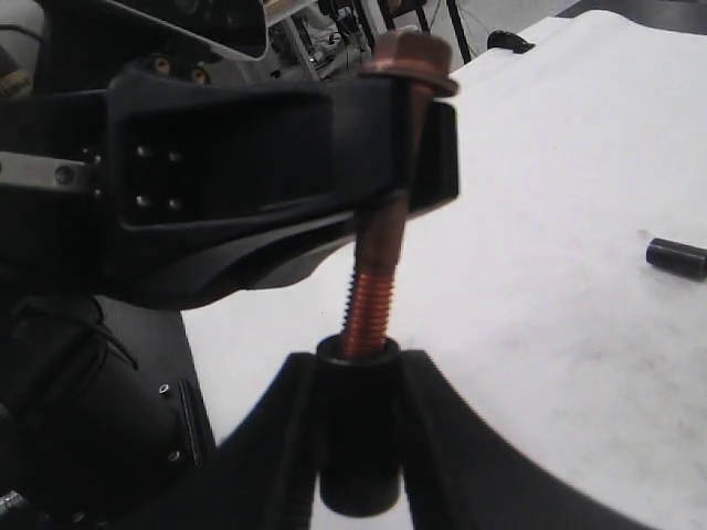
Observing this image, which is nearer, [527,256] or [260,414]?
[260,414]

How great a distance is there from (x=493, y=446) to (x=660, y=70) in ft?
1.88

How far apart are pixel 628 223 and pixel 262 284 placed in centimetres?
33.0

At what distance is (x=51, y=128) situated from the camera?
138mm

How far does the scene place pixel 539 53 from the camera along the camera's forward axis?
66.9cm

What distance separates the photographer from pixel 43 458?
330mm

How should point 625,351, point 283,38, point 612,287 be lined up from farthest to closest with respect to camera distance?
1. point 283,38
2. point 612,287
3. point 625,351

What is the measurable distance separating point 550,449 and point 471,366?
7.4cm

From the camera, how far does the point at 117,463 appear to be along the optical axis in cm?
35.4

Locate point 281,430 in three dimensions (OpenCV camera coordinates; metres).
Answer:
(-0.011, 0.029, 0.085)

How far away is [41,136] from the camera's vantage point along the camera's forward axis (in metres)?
0.14

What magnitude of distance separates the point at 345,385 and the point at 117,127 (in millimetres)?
81

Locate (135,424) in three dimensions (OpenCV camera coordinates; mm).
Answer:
(-144, 121, 361)

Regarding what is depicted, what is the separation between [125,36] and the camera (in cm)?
18.3

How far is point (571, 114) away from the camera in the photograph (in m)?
0.54

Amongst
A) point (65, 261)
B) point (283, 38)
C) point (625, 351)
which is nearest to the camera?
point (65, 261)

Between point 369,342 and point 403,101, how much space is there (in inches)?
1.84

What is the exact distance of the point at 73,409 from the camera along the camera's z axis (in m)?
0.33

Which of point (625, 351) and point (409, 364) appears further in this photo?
point (625, 351)

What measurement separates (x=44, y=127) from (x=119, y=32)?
6.1 centimetres

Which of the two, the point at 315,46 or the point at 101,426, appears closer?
the point at 101,426

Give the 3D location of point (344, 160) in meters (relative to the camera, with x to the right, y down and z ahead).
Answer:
(-0.002, -0.016, 0.107)

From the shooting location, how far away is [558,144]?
1.667 ft
